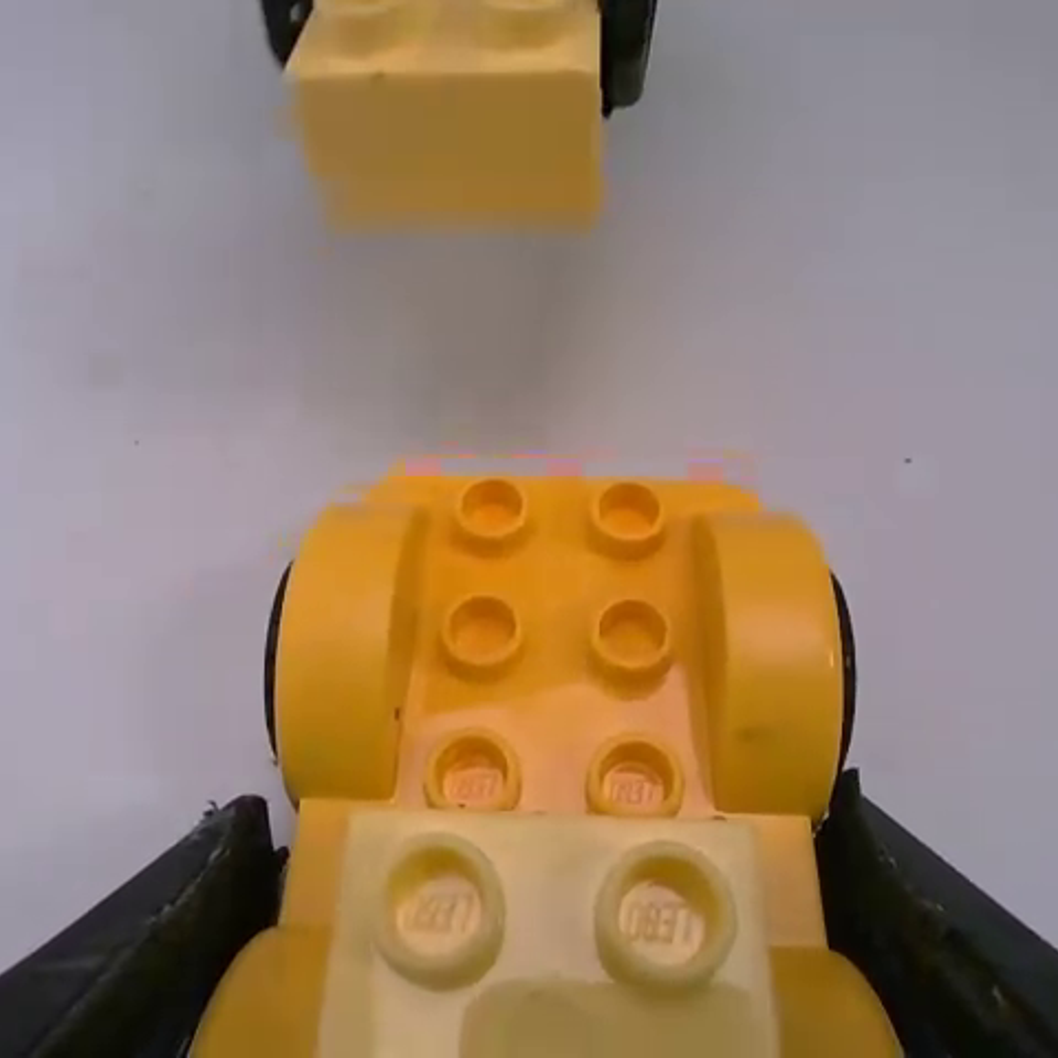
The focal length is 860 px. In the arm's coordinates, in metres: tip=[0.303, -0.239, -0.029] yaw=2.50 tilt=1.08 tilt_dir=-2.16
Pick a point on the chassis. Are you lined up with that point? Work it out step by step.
Chassis: pixel (552, 569)
Spot straight below the gripper: (534, 849)
Gap right in the picture ≈ 0.003 m
Gap up in the picture ≈ 0.027 m
Picture right, in the arm's axes = (cos(yaw), sin(yaw)) = (cos(2.50), sin(2.50)) = (-0.801, 0.598)
Picture up, in the arm's axes = (-sin(yaw), cos(yaw)) = (-0.598, -0.801)
Move = gap right × picture right + gap up × picture up = 0.003 × (-0.801, 0.598) + 0.027 × (-0.598, -0.801) = (-0.019, -0.020) m
New position = tip + move = (0.303, -0.239) + (-0.019, -0.020) = (0.284, -0.259) m
Distance to move = √((-0.019)² + (-0.020)²) = 0.028 m
Lined up (within 0.02 m)? 0.028 ≥ 0.02, so no
